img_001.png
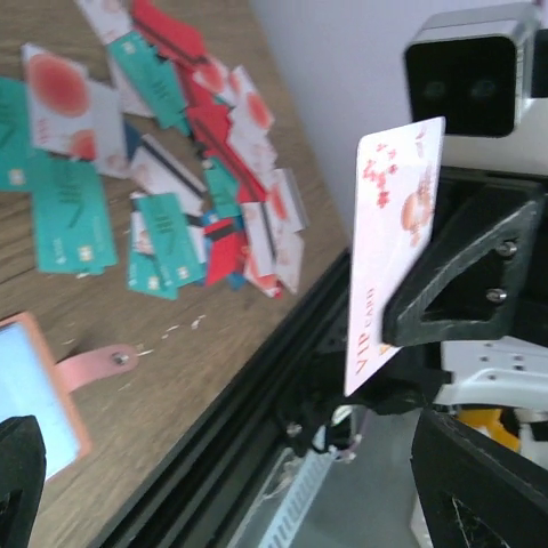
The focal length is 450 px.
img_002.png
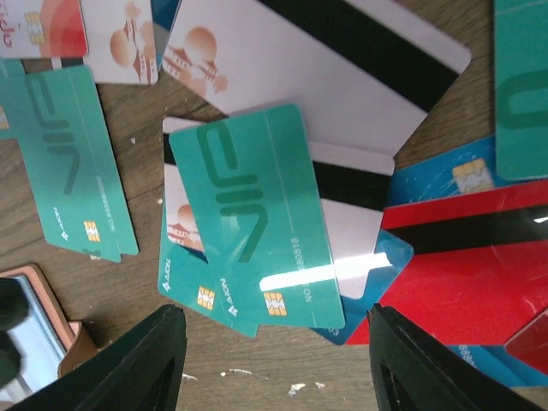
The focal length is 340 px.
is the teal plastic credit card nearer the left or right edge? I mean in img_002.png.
Left
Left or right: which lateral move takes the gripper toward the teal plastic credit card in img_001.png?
Left
